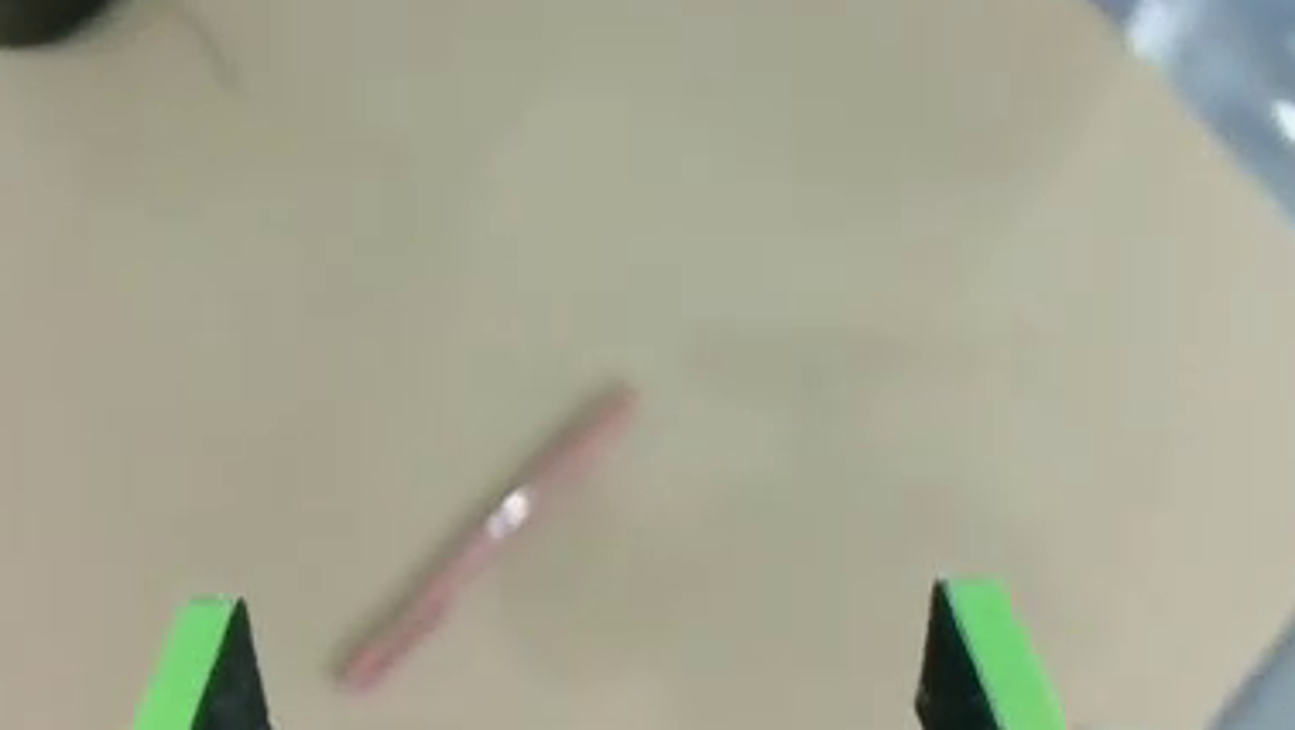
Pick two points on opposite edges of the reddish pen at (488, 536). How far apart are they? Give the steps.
Actual size ≈ 14.0 cm
Edges: (344, 687), (629, 390)
Size in pixels = √((629 − 344)² + (687 − 390)²) = 412 px
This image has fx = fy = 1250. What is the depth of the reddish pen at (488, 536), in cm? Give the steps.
Depth = focal length × actual size / size in pixels = 1250 × 14.0 / 412 = 42.5 cm
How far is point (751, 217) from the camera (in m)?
0.419
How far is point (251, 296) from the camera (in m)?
0.406
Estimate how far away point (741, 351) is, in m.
0.418
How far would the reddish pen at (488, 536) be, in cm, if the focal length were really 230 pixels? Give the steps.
Depth = focal length × actual size / size in pixels = 230 × 14.0 / 412 = 7.8 cm
